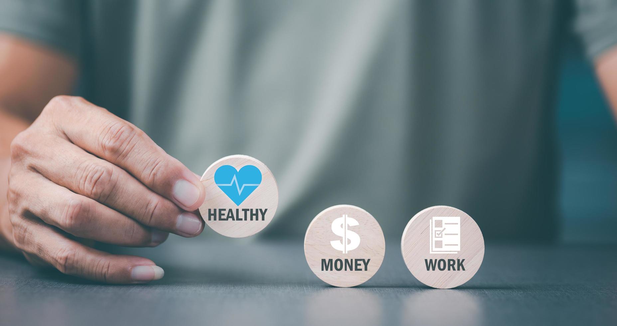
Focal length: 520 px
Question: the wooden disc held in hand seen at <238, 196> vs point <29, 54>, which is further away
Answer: Point <29, 54>.

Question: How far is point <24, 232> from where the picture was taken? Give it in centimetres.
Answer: 24.6 cm.

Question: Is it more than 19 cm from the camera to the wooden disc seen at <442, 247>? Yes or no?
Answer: Yes.

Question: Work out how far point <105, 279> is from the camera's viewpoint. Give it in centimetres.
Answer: 22.9 cm.

